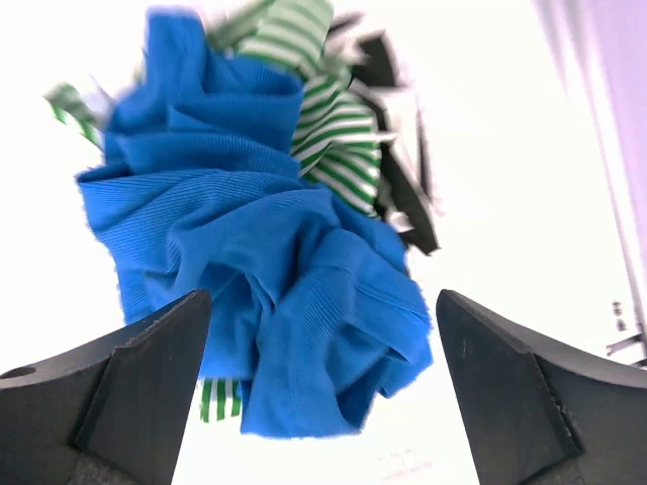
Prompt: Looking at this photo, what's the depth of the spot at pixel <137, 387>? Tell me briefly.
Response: Close to 9.2 centimetres.

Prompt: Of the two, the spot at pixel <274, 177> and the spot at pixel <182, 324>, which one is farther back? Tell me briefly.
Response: The spot at pixel <274, 177> is more distant.

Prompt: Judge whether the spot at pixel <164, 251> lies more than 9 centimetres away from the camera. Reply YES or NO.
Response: YES

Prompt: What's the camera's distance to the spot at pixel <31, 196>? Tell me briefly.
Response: Estimated at 31.2 centimetres.

